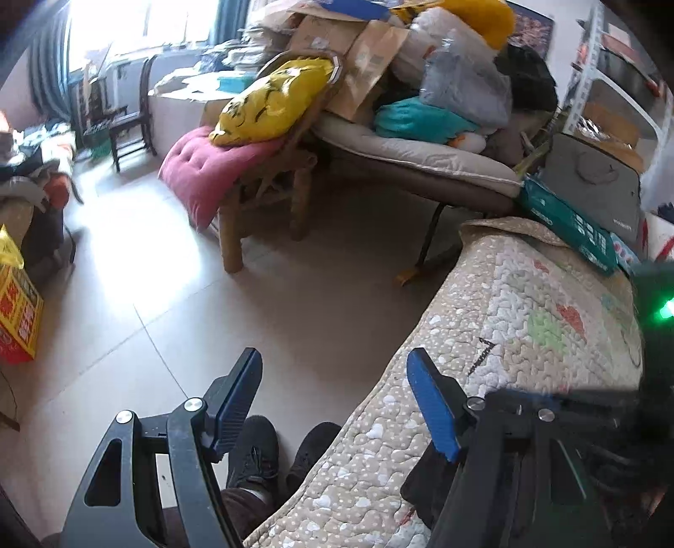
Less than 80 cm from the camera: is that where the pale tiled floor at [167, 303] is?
yes
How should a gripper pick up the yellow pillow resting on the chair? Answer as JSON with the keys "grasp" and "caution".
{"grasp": "pinch a thick fold of the soft fabric near the middle and lift slowly", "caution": "avoid snagging the cover or dragging the chair's seat pad along with it"}
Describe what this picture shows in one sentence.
A gripper with two dark jaws is held over a cluttered room with a tiled floor, a cushioned wooden chair, a quilted cover and a seat piled with bags and bundles.
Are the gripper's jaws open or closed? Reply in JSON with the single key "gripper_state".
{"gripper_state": "open"}
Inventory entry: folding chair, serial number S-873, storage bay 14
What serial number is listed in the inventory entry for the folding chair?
S-873
